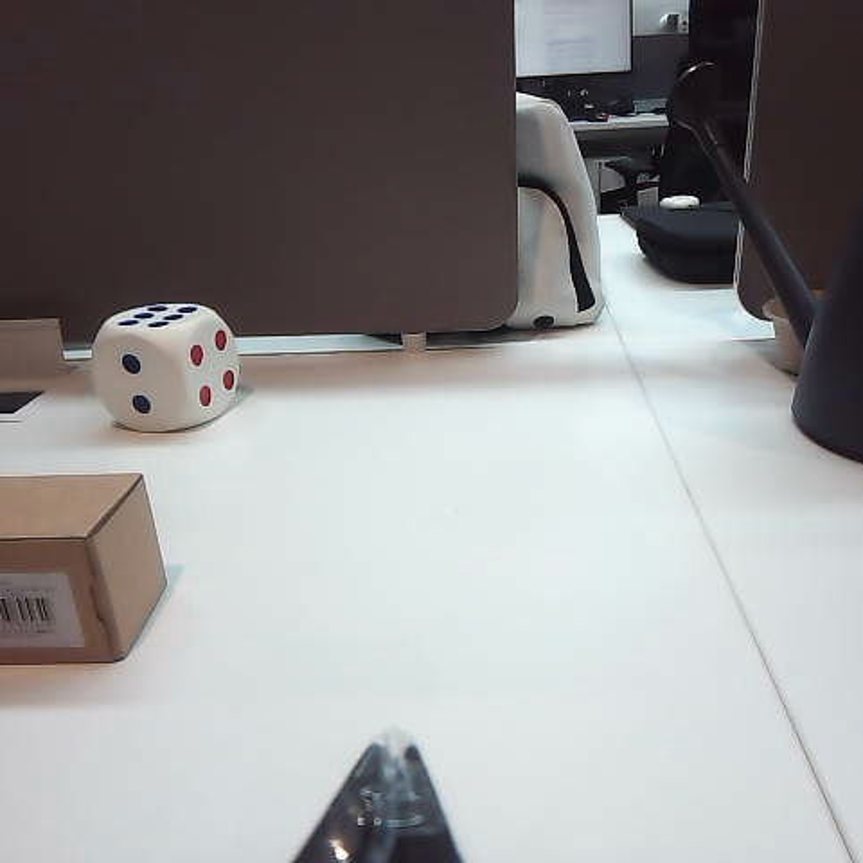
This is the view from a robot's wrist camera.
Tell me the gap between the fingertips and the box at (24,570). 326mm
